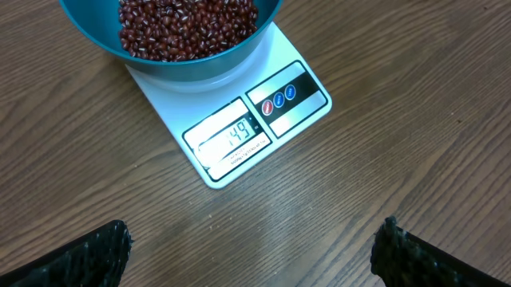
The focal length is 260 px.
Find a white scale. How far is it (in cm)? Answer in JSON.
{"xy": [233, 115], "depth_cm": 24.9}
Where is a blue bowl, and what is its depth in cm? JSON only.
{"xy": [93, 14], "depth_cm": 20.4}
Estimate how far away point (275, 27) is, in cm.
27.1
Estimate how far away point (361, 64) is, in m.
0.29
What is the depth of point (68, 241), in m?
0.23
